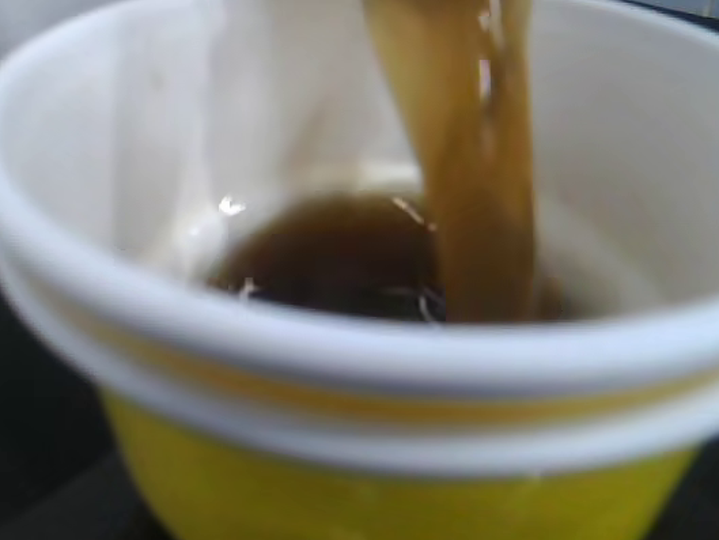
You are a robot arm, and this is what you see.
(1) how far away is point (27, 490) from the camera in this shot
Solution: The depth is 0.243 m.
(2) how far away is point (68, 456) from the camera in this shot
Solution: The depth is 0.255 m.
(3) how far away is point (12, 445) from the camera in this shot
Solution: The depth is 0.258 m.
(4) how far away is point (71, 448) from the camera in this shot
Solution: The depth is 0.257 m.
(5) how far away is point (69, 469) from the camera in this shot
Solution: The depth is 0.250 m.
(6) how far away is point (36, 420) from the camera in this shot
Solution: The depth is 0.267 m.
